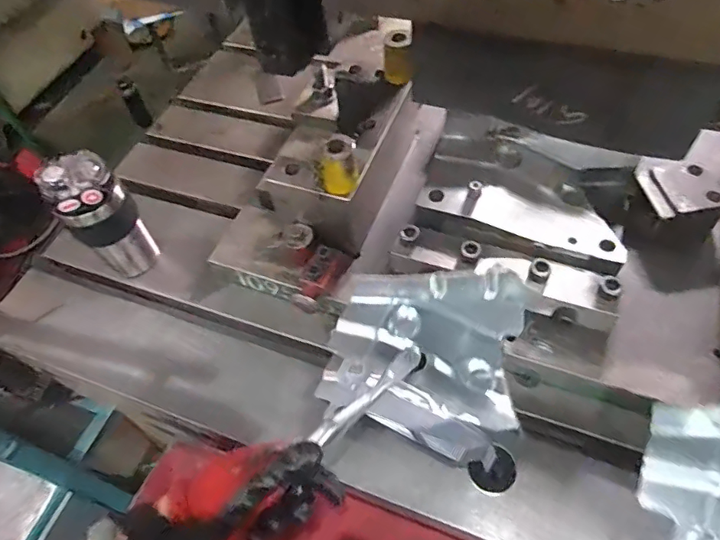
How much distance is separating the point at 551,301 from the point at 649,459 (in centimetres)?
19.3

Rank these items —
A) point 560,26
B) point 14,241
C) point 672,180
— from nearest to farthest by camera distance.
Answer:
point 560,26 < point 672,180 < point 14,241

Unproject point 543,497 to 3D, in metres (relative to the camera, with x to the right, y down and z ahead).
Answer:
(0.192, 0.237, 0.533)

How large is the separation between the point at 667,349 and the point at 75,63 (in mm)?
2421

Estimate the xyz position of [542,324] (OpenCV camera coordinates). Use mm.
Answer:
(207, 62, 578)

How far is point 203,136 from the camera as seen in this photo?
85.3cm

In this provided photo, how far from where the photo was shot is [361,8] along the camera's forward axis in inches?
14.53

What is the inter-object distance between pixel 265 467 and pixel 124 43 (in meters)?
2.454

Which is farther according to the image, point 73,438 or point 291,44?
point 73,438

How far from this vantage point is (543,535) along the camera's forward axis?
0.519 meters

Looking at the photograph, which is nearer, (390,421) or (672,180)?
(390,421)

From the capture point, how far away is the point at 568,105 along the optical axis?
1.382 ft

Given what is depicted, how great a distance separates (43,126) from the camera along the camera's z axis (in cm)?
212.6

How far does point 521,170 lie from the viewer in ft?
2.173

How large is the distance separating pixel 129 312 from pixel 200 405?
0.550 ft

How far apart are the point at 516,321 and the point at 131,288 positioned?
0.509m

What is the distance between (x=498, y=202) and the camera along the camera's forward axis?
62.3 centimetres

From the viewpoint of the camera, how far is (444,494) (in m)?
0.552

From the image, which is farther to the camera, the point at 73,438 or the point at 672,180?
the point at 73,438

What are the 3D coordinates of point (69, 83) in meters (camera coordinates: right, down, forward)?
(-1.232, -0.789, 2.166)

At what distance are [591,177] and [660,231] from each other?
0.340 feet

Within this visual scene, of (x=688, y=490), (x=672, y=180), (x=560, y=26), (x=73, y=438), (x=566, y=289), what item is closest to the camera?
(x=560, y=26)

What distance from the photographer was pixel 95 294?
70.0 cm
